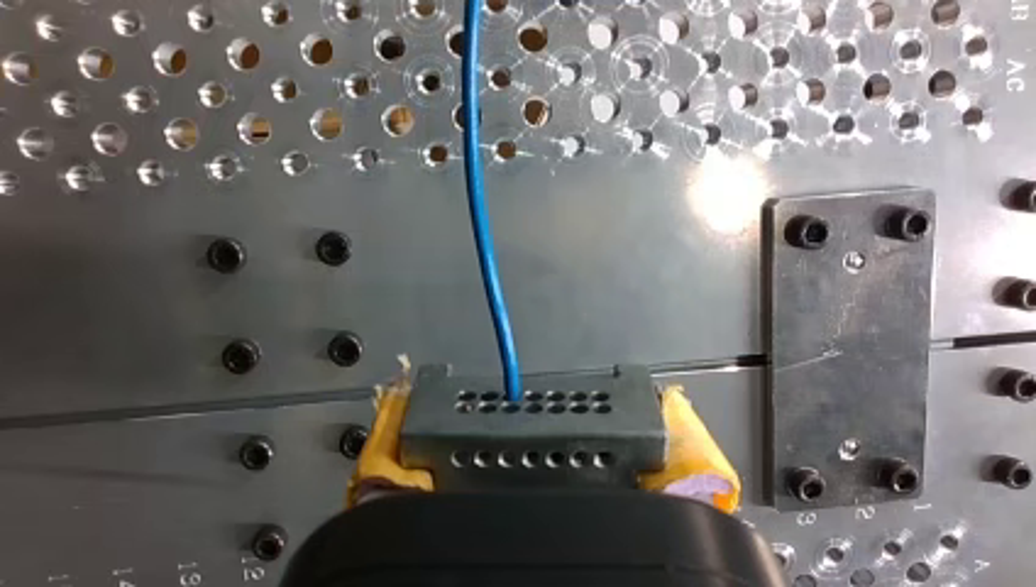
camera range to the connector at column 531, row 424: 4.4 inches.
length estimate for the dark plate at column 849, row 350: 3.9 inches.
the dark plate at column 849, row 350 range from camera: 9.0 inches.
true width of the dark plate at column 849, row 350: 2.0 inches.
